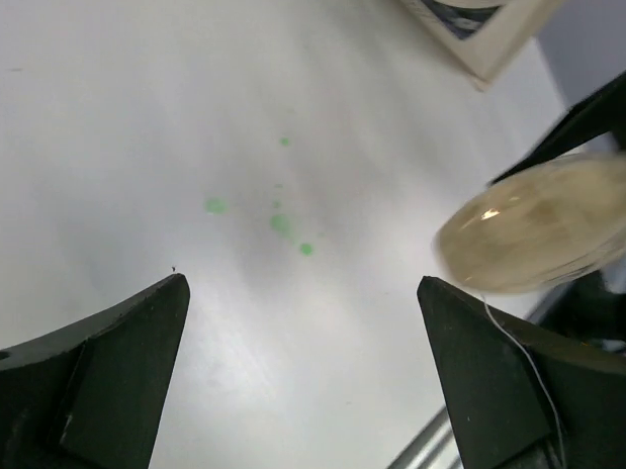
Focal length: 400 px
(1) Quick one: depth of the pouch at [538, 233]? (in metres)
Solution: 0.165 m
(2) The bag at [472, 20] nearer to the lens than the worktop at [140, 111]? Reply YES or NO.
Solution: NO
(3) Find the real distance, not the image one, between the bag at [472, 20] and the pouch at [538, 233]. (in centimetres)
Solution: 36.1 cm
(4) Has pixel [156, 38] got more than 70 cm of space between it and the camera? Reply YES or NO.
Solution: NO
